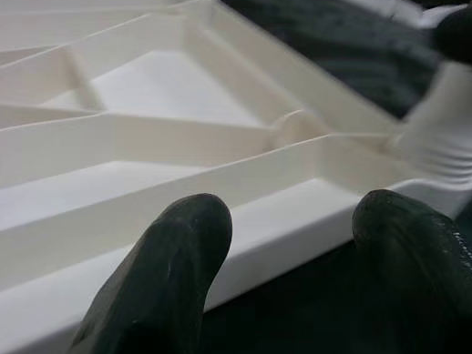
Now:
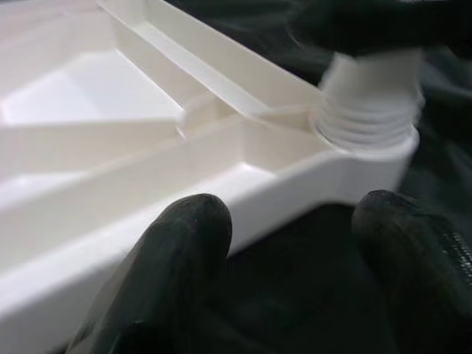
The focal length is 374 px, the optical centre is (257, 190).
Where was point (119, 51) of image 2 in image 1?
[186, 53]
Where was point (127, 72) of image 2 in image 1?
[196, 75]
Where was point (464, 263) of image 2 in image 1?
on the gripper
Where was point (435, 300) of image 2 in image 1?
on the gripper
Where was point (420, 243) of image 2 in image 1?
on the gripper
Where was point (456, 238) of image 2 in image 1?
on the gripper
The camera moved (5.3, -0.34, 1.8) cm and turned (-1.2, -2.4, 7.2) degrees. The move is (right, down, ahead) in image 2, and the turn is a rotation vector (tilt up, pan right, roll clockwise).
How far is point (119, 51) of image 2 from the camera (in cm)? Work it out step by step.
In image 1: (186, 53)
Lens distortion: small
Corrected for the turn = (186, 53) rotated by (1.2, 2.4, -7.2) degrees = (185, 54)
Shift in x = 185 - 119 = 66 px
Pixels from centre = 185 - 257 = -72 px
Depth = (focal length × move right - pixels from centre × move ahead) / shift = (374 × 5.3 - (-72) × 1.8) / 66 = (1982.2 - (-129.6)) / 66 = 2111.8 / 66 = 32.0 cm
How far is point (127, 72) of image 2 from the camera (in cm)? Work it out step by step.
In image 1: (196, 75)
Lens distortion: small
Corrected for the turn = (196, 75) rotated by (1.2, 2.4, -7.2) degrees = (197, 75)
Shift in x = 197 - 127 = 70 px
Pixels from centre = 197 - 257 = -60 px
Depth = (focal length × move right - pixels from centre × move ahead) / shift = (374 × 5.3 - (-60) × 1.8) / 70 = (1982.2 - (-108)) / 70 = 2090.2 / 70 = 29.9 cm
